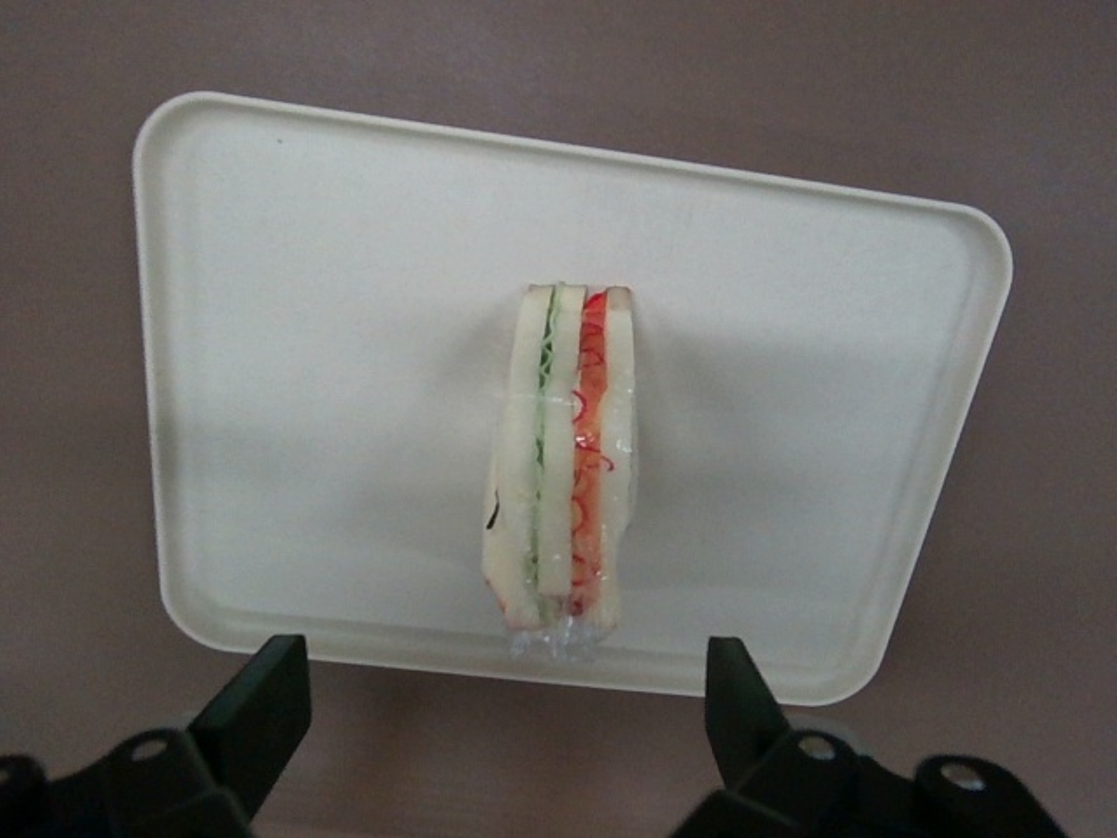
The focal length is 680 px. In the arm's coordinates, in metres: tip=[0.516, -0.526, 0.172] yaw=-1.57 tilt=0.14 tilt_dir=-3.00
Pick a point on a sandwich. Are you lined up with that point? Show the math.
Sandwich: at (562, 475)
Where the gripper would land: (523, 502)
Error right in the picture ≈ 0.015 m
Error up in the picture ≈ 0.009 m
Picture right, in the arm's axes = (cos(yaw), sin(yaw)) = (cos(-1.57), sin(-1.57)) = (0.001, -1.000)
Picture up, in the arm's axes = (-sin(yaw), cos(yaw)) = (1.000, 0.001)
Move = error right * picture right + error up * picture up = 0.015 * (0.001, -1.000) + 0.009 * (1.000, 0.001) = (0.009, -0.015) m
New position = tip + move = (0.516, -0.526) + (0.009, -0.015) = (0.525, -0.541) m
Length of the move = sqrt(0.009^2 + (-0.015)^2) = 0.017 m
Lined up (within 0.02 m)? 0.017 < 0.02, so yes
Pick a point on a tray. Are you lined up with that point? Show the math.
Tray: at (315, 350)
Where the gripper would land: (523, 502)
Error right in the picture ≈ -0.097 m
Error up in the picture ≈ 0.040 m
Picture right, in the arm's axes = (cos(yaw), sin(yaw)) = (cos(-1.57), sin(-1.57)) = (0.001, -1.000)
Picture up, in the arm's axes = (-sin(yaw), cos(yaw)) = (1.000, 0.001)
Move = error right * picture right + error up * picture up = -0.097 * (0.001, -1.000) + 0.040 * (1.000, 0.001) = (0.040, 0.097) m
New position = tip + move = (0.516, -0.526) + (0.040, 0.097) = (0.556, -0.429) m
Length of the move = sqrt(0.040^2 + 0.097^2) = 0.105 m
Lined up (within 0.02 m)? 0.105 >= 0.02, so no
